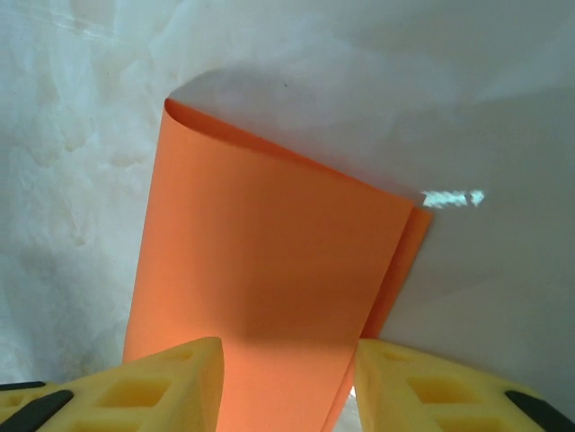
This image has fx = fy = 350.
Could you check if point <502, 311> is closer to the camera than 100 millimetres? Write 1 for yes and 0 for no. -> 1
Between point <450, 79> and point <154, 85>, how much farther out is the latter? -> 48 millimetres.
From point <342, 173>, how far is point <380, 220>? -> 15 millimetres.
